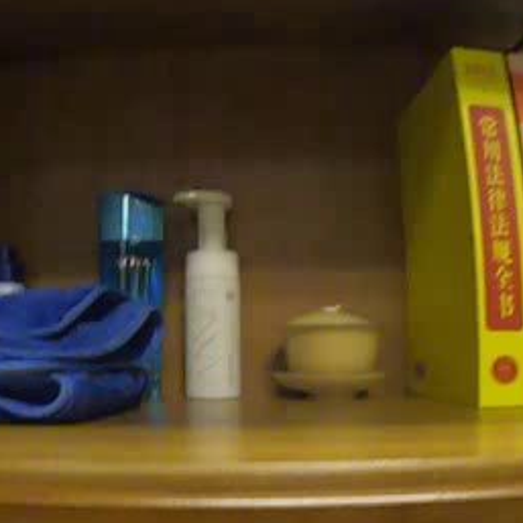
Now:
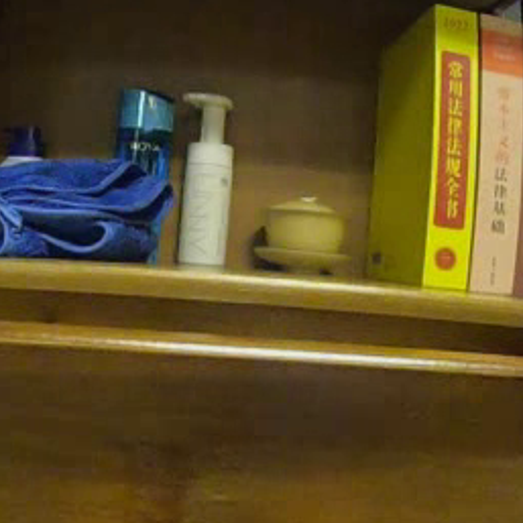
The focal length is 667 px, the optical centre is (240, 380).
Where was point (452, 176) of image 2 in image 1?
[502, 263]
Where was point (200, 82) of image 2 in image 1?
[192, 176]
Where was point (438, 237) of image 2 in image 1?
[494, 342]
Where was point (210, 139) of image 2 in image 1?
[210, 245]
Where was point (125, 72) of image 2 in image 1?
[106, 171]
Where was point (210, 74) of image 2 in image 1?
[203, 164]
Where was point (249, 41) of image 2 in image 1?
[244, 121]
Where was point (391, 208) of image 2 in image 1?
[433, 310]
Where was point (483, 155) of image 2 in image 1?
out of view
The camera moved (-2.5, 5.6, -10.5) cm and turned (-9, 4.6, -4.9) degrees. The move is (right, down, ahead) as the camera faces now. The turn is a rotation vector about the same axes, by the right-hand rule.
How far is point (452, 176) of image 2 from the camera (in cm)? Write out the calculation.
Same point in image 1: (502, 263)
Lens distortion: too large to triangulate
Depth by eye: about 51.9 cm
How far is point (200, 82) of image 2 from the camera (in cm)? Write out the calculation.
Same point in image 1: (192, 176)
Lens distortion: too large to triangulate
Depth by eye: about 67.1 cm
